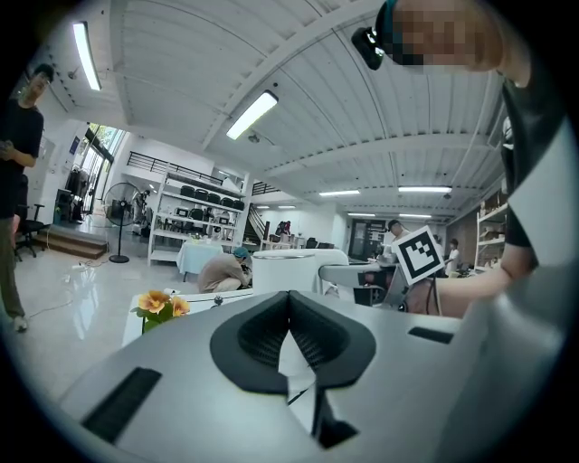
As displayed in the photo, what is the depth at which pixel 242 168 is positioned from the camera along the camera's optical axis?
3475 millimetres

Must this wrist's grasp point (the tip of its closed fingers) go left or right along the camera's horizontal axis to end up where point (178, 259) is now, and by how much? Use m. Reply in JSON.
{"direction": "left", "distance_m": 1.673}

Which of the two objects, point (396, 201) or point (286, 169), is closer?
point (286, 169)

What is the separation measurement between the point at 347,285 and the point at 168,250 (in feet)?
12.359

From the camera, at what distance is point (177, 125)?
6.281ft

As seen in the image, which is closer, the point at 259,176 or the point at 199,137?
the point at 199,137

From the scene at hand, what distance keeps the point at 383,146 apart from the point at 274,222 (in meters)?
4.617

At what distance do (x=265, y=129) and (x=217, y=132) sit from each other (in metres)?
1.041

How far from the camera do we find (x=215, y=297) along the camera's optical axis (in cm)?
43.6

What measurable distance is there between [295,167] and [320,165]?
24.28 inches

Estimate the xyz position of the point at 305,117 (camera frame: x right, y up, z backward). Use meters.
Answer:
(0.264, 1.699, -1.743)

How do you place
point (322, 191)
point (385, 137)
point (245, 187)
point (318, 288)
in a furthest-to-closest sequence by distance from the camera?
point (322, 191) > point (245, 187) > point (385, 137) > point (318, 288)

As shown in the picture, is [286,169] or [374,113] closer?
[374,113]

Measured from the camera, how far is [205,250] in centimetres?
196.5

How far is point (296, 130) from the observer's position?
2081 mm

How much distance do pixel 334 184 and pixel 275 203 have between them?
8.300 ft

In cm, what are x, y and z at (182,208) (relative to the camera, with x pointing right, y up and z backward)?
(-213.8, 38.9, -233.9)

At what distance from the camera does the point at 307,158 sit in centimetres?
283.3

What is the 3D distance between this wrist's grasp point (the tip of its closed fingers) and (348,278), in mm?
119

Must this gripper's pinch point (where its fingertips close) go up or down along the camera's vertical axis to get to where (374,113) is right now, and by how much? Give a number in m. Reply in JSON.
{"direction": "up", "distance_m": 1.614}

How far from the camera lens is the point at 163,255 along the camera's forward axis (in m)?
2.234

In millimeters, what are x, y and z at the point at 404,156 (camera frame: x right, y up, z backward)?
(2188, 1331, -1918)

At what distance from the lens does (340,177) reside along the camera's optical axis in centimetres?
347.0

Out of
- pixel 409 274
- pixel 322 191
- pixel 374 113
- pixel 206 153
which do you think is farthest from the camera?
pixel 322 191

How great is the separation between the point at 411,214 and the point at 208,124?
6.207 metres

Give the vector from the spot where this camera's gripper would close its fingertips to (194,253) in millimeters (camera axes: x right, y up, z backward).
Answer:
(-1469, -352, -1745)

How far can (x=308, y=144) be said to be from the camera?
7.891 ft
